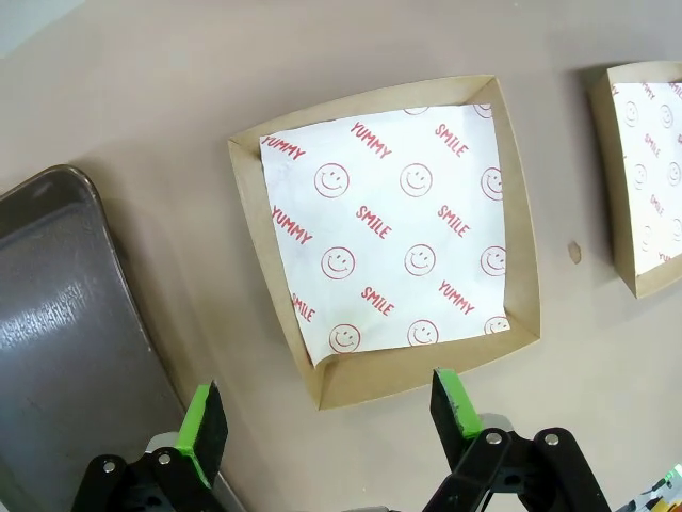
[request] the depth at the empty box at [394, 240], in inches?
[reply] around 8.1 inches
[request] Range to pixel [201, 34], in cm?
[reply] around 17.6 centimetres
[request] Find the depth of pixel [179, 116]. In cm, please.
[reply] around 18.5 centimetres
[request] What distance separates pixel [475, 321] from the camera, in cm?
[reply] around 21.5 centimetres
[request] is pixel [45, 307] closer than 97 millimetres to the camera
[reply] no
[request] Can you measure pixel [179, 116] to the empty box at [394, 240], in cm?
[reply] around 13.4 centimetres
